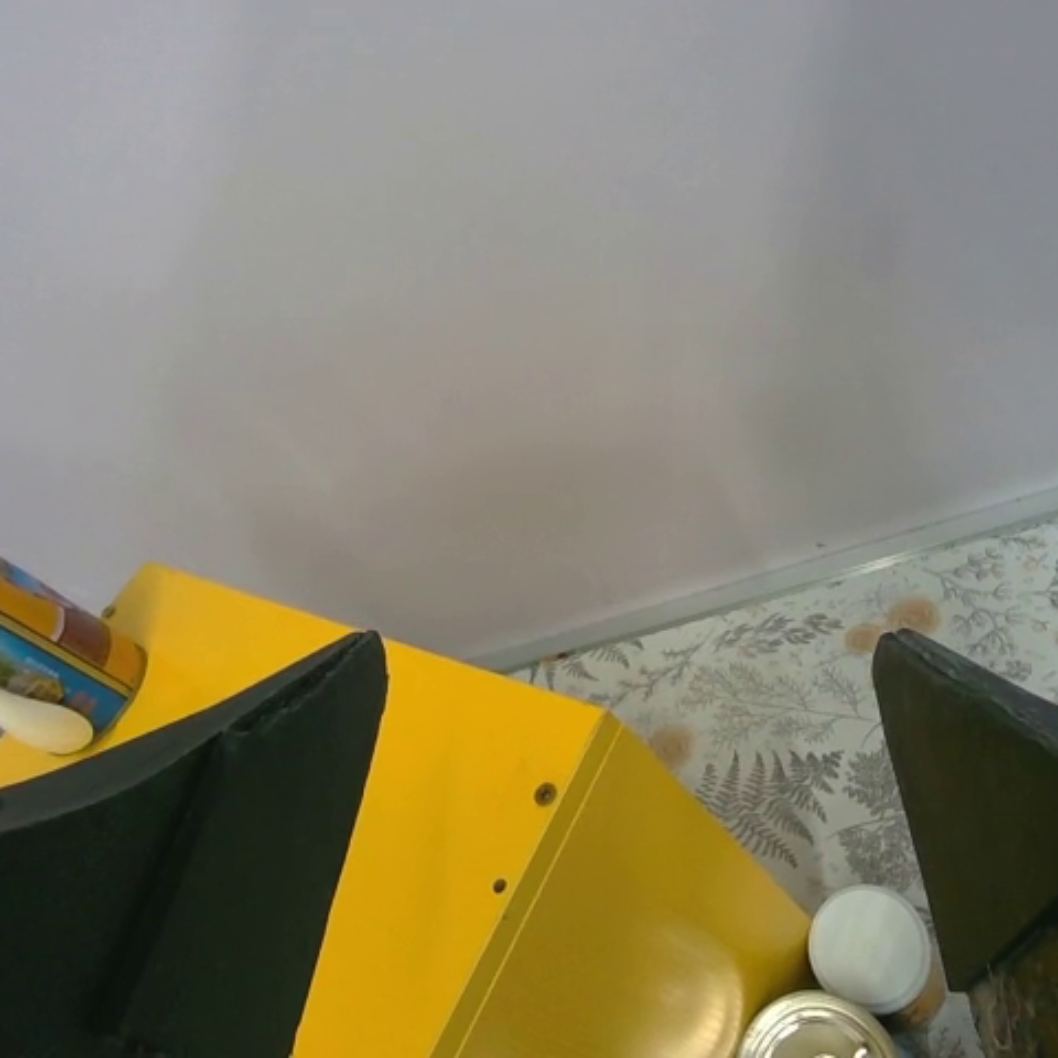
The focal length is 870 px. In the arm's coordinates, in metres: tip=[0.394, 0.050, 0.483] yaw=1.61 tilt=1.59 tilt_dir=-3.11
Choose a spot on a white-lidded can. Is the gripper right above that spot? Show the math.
White-lidded can: pixel (876, 944)
Spot straight below the gripper: below the picture
Error right in the picture ≈ -0.034 m
Error up in the picture ≈ 0.059 m
Picture right, in the arm's axes = (cos(yaw), sin(yaw)) = (cos(1.61), sin(1.61)) = (-0.039, 0.999)
Picture up, in the arm's axes = (-sin(yaw), cos(yaw)) = (-0.999, -0.039)
Move = error right · picture right + error up · picture up = -0.034 · (-0.039, 0.999) + 0.059 · (-0.999, -0.039) = (-0.058, -0.036) m
Goal = tip + move = (0.394, 0.050) + (-0.058, -0.036) = (0.336, 0.014) m
Length of the move = √((-0.058)² + (-0.036)²) = 0.068 m
Lined up (within 0.02 m)? 0.068 ≥ 0.02, so no
